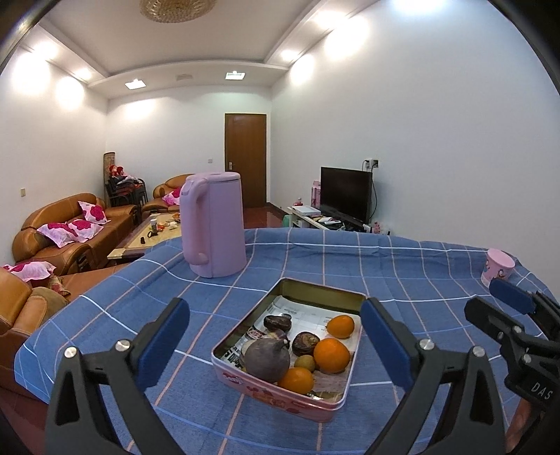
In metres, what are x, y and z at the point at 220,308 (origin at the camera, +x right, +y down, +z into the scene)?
(-0.090, 0.117, 0.342)

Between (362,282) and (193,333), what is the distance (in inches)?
13.52

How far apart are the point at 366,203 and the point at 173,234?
1660 millimetres

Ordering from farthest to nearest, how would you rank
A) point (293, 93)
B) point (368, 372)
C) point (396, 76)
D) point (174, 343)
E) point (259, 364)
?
point (293, 93), point (396, 76), point (368, 372), point (259, 364), point (174, 343)

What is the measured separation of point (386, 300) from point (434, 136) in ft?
4.36

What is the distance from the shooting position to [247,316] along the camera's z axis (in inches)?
10.61

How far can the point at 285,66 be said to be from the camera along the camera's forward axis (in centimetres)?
286.0

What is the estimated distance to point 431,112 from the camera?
3.131 ft

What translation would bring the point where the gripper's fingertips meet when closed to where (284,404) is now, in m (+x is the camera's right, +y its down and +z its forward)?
(0.011, 0.132, 0.039)

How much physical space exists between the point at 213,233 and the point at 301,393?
330 mm

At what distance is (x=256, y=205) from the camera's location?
464.6cm

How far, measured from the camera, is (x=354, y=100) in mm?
1674

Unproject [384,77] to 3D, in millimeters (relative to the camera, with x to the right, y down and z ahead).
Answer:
(927, -1361, 1228)

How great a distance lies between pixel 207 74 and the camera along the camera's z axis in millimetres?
2942

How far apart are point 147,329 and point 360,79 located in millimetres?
2297

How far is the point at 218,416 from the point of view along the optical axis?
162mm

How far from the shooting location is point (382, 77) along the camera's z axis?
1247 millimetres

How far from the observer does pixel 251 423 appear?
15.9cm

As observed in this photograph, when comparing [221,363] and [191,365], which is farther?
[191,365]

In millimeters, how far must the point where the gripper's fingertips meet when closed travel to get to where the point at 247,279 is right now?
321

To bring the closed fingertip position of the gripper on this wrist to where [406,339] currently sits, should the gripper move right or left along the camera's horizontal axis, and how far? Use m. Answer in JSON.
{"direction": "right", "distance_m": 0.055}

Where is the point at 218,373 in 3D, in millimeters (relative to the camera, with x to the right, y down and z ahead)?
(-63, 152, 203)

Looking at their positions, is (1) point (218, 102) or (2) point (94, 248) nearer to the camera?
(2) point (94, 248)

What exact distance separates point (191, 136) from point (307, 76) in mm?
2521

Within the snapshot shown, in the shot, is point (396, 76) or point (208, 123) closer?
point (396, 76)

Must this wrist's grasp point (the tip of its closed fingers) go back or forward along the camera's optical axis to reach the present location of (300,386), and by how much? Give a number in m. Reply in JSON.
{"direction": "forward", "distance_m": 0.053}

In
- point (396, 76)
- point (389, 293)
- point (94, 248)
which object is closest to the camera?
point (389, 293)
